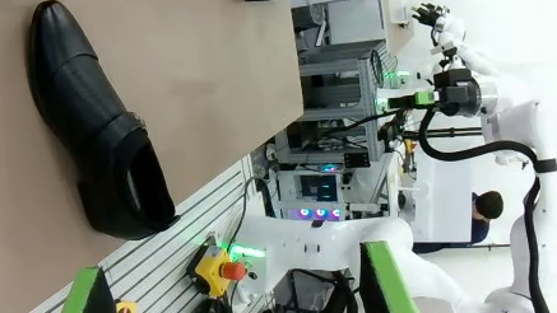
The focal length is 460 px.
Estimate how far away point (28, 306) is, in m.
0.43
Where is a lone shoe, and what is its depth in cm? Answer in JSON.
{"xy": [101, 135], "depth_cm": 44.4}
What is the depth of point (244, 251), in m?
1.02
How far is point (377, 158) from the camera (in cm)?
258.5
